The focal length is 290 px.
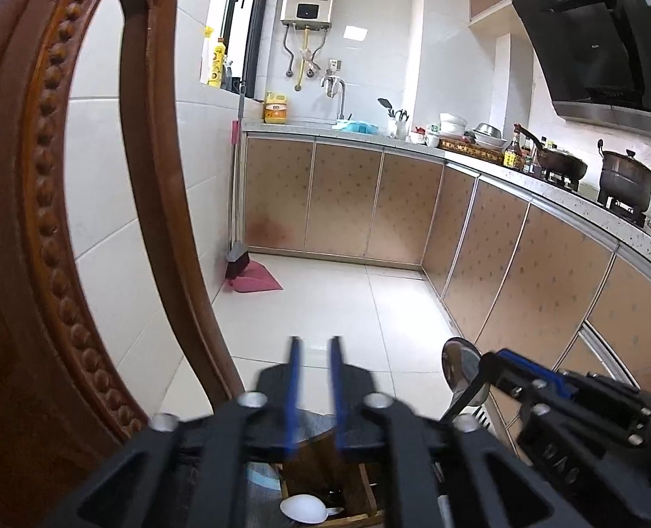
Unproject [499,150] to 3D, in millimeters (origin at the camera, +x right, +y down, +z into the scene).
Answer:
(950, -623, 1284)

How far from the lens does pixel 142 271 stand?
622mm

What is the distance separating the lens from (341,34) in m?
1.475

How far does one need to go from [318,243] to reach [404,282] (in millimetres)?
563

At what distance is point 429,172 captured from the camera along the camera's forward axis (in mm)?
1522

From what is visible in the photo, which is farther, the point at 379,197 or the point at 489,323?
the point at 379,197

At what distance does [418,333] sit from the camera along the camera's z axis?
1.265 meters

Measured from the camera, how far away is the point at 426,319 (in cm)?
136.8

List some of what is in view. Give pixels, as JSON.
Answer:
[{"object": "carved wooden chair", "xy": [31, 255]}, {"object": "metal spoon", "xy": [461, 363]}, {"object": "white spoon", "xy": [303, 509]}, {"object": "wooden holder", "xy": [350, 490]}]

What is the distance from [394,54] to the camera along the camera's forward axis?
60.03 inches

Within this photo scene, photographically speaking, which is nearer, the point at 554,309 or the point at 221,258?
the point at 554,309

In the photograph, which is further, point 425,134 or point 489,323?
point 425,134

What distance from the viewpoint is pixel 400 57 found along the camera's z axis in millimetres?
1532

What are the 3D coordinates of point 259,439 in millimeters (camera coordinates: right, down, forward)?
(-16, 44, 61)

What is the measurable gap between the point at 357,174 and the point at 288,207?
16.85 inches

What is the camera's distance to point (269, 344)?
1.093 meters

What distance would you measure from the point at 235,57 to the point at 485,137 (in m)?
1.464

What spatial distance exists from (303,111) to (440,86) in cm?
90.5
